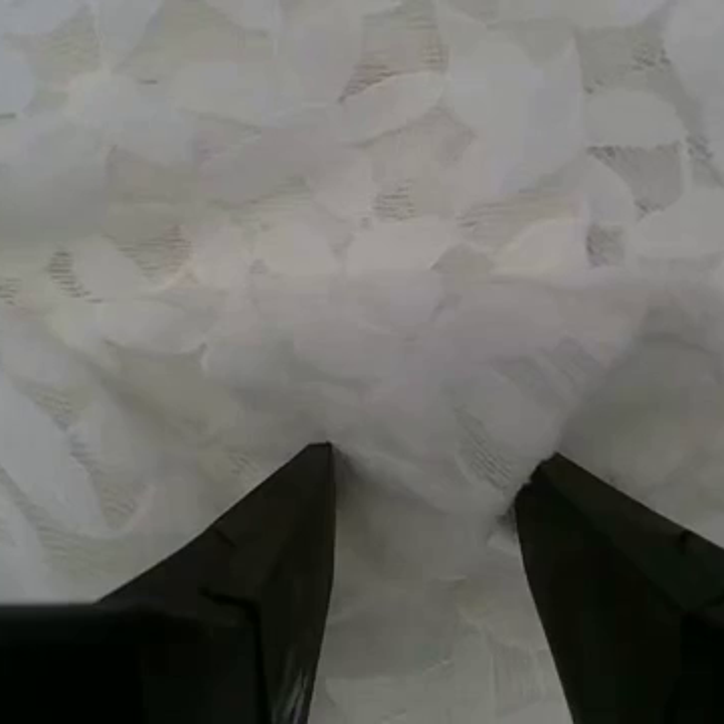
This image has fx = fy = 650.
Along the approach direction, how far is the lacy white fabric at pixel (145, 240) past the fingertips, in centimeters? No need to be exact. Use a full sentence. To be level with the lacy white fabric at pixel (145, 240), the gripper must still advance 3 cm.
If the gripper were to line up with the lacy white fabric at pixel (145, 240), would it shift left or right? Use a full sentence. Aligning the TCP with the lacy white fabric at pixel (145, 240) requires a shift to the left.
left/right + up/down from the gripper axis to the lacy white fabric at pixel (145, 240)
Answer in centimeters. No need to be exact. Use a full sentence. The in-plane displacement from the gripper axis to the lacy white fabric at pixel (145, 240) amounts to 5 cm to the left and 3 cm up.
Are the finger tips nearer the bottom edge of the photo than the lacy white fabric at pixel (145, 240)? Yes.
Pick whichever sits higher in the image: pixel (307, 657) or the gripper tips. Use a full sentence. The gripper tips are higher in the image.
